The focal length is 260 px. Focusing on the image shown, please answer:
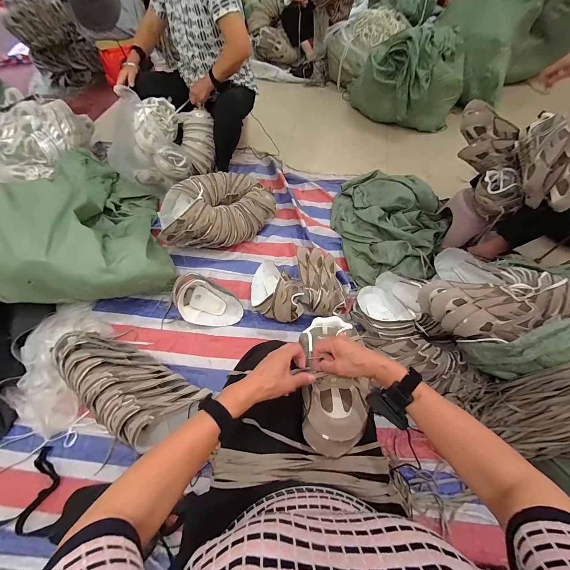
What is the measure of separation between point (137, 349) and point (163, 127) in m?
0.894

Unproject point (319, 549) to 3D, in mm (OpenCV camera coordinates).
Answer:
(29, 220, 219)

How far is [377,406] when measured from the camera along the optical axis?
1.442 ft

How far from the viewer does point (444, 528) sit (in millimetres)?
652

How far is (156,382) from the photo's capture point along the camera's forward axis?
771 millimetres

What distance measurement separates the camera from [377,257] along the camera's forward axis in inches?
40.96

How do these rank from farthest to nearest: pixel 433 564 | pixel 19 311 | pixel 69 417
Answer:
pixel 19 311 > pixel 69 417 > pixel 433 564

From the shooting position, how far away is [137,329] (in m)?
0.965

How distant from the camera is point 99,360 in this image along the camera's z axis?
30.22 inches

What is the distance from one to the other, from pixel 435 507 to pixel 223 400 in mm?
690

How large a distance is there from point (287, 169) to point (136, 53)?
0.775m

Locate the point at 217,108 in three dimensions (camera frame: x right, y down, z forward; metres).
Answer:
(-0.272, -0.714, 1.058)

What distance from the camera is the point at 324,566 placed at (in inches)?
7.98

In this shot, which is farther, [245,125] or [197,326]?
[245,125]

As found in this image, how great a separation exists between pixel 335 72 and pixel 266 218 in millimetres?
1355

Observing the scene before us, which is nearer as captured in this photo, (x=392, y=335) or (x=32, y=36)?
(x=392, y=335)

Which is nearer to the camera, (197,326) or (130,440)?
(130,440)

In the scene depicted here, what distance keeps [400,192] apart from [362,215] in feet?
0.646

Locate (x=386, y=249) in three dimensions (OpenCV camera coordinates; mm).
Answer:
(399, -139, 1027)

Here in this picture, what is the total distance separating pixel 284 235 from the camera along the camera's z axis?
1.185 m

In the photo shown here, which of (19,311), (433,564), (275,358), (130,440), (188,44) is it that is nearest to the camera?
(433,564)

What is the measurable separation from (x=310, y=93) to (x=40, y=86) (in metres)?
1.944

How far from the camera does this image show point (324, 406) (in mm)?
456
